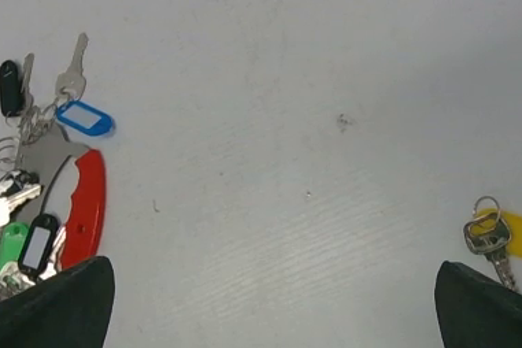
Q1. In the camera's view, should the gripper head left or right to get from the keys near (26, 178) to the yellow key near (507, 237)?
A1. right

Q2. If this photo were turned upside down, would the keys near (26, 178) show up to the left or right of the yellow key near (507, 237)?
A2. right

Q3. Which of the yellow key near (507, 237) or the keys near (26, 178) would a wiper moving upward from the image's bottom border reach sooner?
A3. the yellow key

